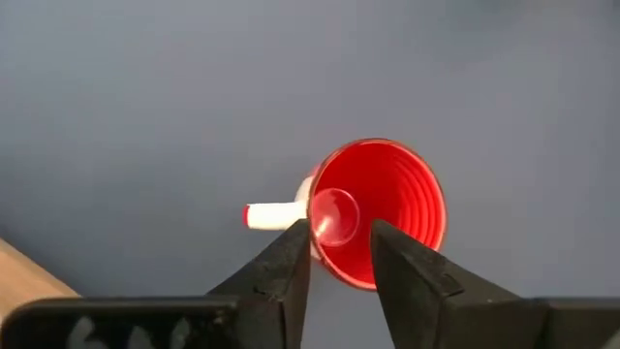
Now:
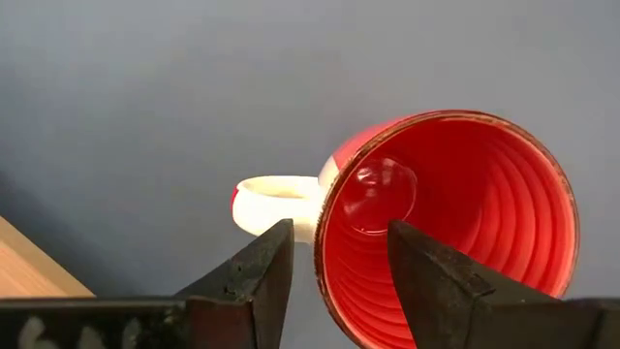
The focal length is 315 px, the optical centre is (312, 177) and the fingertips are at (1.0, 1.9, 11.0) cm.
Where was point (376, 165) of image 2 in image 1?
[326, 192]
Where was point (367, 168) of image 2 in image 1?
[323, 196]
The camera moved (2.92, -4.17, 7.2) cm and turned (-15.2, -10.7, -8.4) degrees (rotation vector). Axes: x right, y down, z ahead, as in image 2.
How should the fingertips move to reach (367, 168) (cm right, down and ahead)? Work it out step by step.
Same point in image 1: (323, 196)
Lens distortion: small
Corrected for the turn = (323, 196) rotated by (15.2, 10.7, 8.4) degrees = (387, 117)
Disparity in y = 117 − 168 = -51 px
Pixels from centre = 117 − 177 = -60 px
Depth = (focal length × move down − pixels from centre × move ahead) ÷ disparity = (315 × (-4.17) − (-60) × 7.2) ÷ (-51) = (-1313.55 − (-432)) ÷ (-51) = -881.55 ÷ (-51) = 17.3 cm
Right of the camera = (x − centre x) × depth ÷ focal length = (367 − 312) × 17.3 ÷ 315 = 3.0 cm
Down from the camera = (y − centre y) × depth ÷ focal length = (168 − 177) × 17.3 ÷ 315 = -0.5 cm
Offset = (right, down, depth) − fingertips = (3.0, -0.5, 17.3) − (1.0, 1.9, 11.0) = (2.0, -2.4, 6.3) cm
Between the fingers? no
